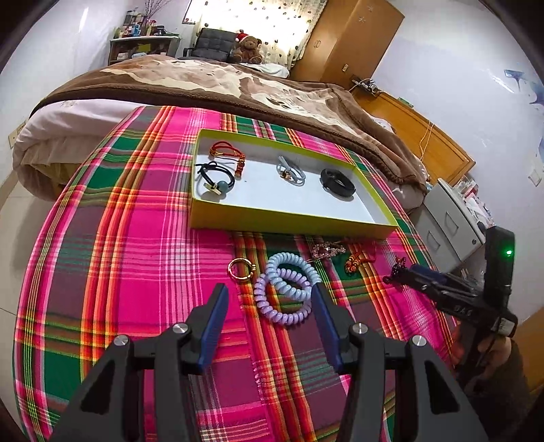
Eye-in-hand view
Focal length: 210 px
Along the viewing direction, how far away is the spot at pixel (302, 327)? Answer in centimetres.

I'd say 16.0 cm.

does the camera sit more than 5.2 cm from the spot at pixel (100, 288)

Yes

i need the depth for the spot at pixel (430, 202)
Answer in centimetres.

The spot at pixel (430, 202) sits about 81.4 cm away.

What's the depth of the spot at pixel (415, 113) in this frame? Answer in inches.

About 44.6 in from the camera.

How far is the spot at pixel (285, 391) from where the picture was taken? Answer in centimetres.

11.9 cm, roughly.

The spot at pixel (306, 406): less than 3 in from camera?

No

